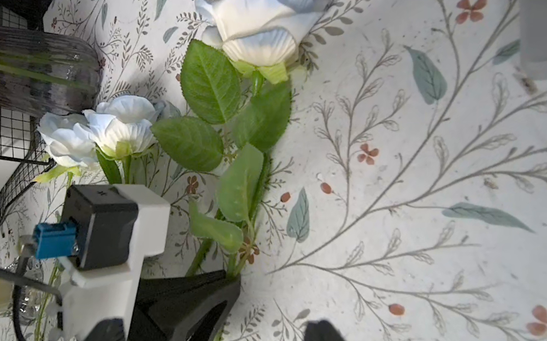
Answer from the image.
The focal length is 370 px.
What's the z-distance of the surface at (126, 72) from the camera?
15.1 inches
depth of the surface at (20, 110)
14.7 inches
Work out how far the surface at (210, 336) is from the camera's viewpoint.
10.2 inches
If I'm looking through this camera, how far away is the surface at (60, 55)?
14.6 inches
Quick one: depth of the surface at (362, 217)?
9.1 inches
